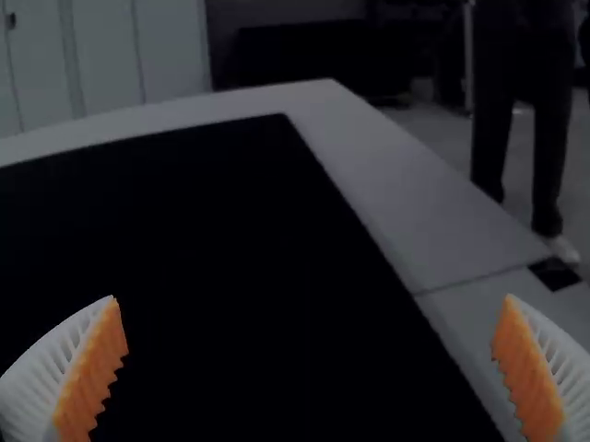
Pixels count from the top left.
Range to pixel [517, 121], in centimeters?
Roughly 308 cm from the viewpoint.
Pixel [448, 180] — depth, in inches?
Pixel [448, 180] sits about 25 in away.
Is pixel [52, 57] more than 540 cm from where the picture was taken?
No
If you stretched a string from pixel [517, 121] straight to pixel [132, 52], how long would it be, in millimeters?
I'd say 2668 mm.
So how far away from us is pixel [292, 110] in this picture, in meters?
Roughly 0.93 m.
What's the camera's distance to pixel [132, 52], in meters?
Close to 3.14 m.
